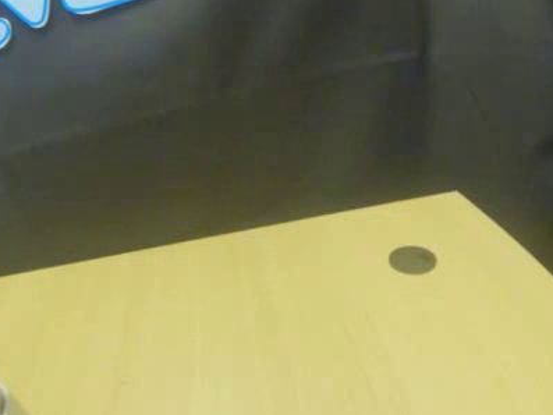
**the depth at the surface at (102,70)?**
53 centimetres

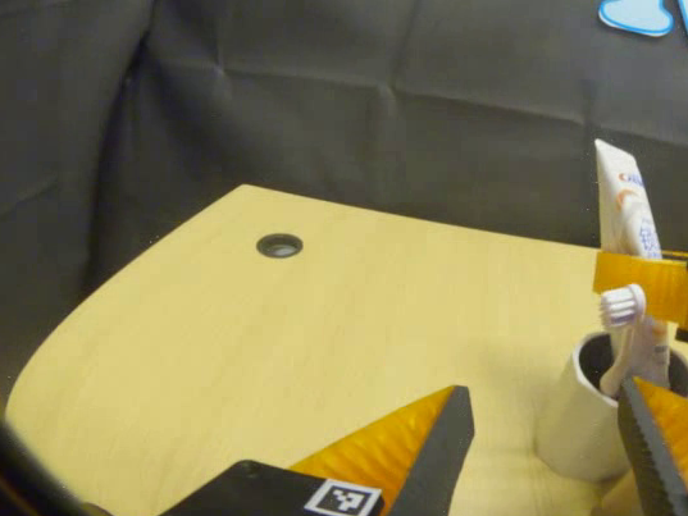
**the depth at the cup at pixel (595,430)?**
20 centimetres

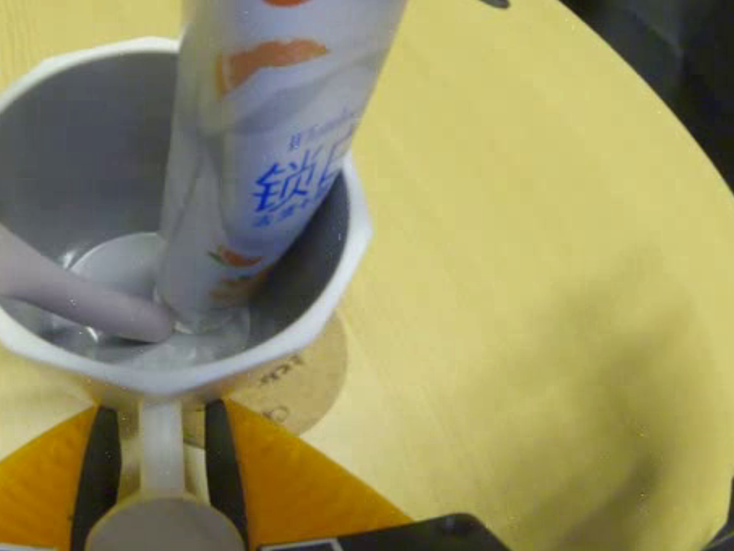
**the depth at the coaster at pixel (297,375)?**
21 centimetres

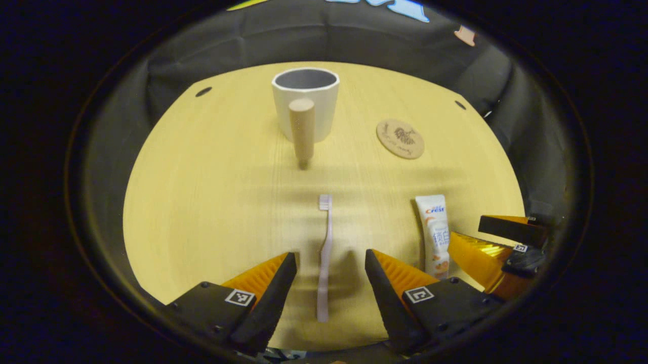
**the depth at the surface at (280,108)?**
19 centimetres

